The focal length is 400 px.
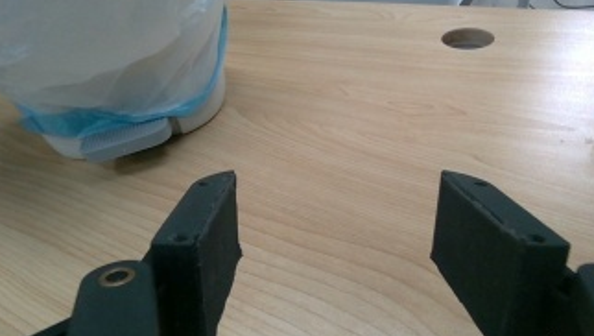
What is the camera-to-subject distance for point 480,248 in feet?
0.274

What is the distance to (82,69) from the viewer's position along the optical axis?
257 mm

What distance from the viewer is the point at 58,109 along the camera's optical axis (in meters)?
0.288

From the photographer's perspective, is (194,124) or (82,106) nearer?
(82,106)

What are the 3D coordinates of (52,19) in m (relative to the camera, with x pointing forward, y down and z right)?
(0.228, -0.083, -0.137)

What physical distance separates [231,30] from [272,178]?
0.297 metres

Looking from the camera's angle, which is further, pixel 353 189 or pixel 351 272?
pixel 353 189

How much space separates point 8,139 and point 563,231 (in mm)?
460

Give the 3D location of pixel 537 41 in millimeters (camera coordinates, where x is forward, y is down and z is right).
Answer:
(377, -119, 227)

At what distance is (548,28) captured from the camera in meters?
0.392

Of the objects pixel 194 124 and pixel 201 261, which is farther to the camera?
pixel 194 124

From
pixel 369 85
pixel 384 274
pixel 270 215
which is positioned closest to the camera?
pixel 384 274

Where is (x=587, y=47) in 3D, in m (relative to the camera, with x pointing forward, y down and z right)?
(0.356, -0.108, 0.260)

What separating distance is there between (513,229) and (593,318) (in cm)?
1.9

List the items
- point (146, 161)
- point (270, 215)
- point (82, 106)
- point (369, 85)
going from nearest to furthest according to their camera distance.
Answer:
point (270, 215), point (82, 106), point (146, 161), point (369, 85)

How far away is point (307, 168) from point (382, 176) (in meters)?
0.054

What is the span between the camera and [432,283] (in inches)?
8.05

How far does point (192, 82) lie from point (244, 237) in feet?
0.454

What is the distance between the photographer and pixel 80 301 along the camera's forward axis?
0.062 meters

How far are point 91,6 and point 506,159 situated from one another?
274 mm

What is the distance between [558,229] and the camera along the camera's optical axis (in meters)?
0.217

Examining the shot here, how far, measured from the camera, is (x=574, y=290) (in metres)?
0.067

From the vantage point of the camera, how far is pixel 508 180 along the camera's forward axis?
251 millimetres
